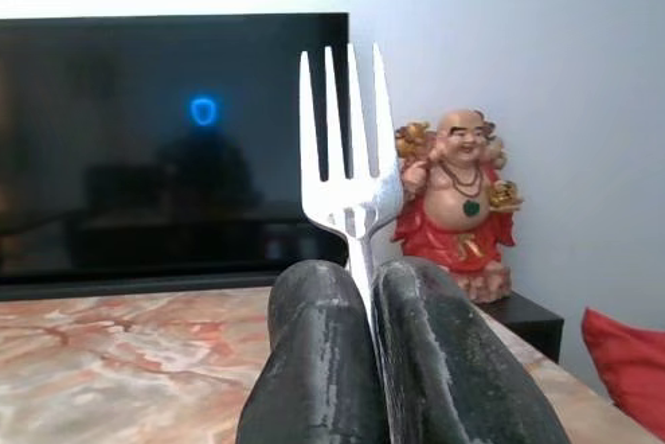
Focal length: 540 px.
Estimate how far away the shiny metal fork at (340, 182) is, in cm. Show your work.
True size ≈ 2.3 cm
Endpoints: (302, 187), (398, 177)
Apparent size = sqrt((398 - 302)^2 + (187 - 177)^2) = 97 px
Distance = focal length * true size / apparent size = 540 * 2.3 / 97 = 12.8 cm
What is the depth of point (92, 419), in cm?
51.2
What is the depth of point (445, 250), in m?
1.330
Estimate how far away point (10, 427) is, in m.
0.506
